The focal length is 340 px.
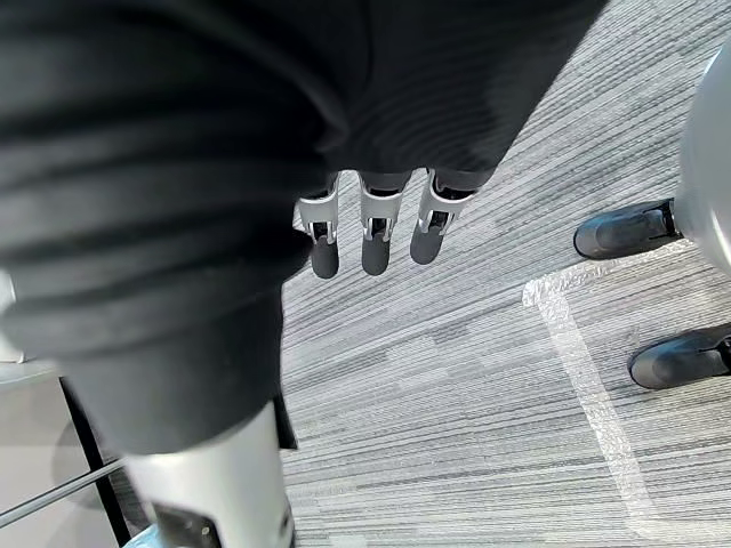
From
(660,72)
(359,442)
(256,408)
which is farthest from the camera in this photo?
(359,442)

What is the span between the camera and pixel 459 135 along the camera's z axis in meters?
0.067

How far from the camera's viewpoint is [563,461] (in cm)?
56.2

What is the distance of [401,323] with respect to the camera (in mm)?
673

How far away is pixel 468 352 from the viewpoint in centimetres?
61.4

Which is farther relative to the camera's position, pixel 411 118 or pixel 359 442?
pixel 359 442

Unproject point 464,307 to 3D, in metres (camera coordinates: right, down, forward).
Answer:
(0.191, 0.033, 0.605)

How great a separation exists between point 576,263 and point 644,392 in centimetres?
20.6

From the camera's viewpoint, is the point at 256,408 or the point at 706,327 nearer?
the point at 256,408

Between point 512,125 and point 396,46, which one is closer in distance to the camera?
point 396,46

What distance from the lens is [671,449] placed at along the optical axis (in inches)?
19.05

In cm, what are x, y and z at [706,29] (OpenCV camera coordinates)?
(43.7, -32.5, 40.7)

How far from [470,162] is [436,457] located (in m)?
0.716

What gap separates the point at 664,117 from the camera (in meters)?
0.441

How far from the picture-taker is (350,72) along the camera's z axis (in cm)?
5.0

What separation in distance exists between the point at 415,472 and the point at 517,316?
39.3 centimetres

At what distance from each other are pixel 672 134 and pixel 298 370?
791 millimetres

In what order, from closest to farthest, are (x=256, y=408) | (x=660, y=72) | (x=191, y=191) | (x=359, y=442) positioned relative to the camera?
(x=191, y=191), (x=256, y=408), (x=660, y=72), (x=359, y=442)

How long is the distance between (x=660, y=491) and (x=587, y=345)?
23.6 centimetres

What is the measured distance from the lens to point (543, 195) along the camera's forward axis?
52.1 centimetres

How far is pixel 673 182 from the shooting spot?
44.3 cm

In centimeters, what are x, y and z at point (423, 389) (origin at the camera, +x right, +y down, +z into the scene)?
(13.2, 19.7, 67.3)

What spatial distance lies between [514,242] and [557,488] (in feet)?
1.360
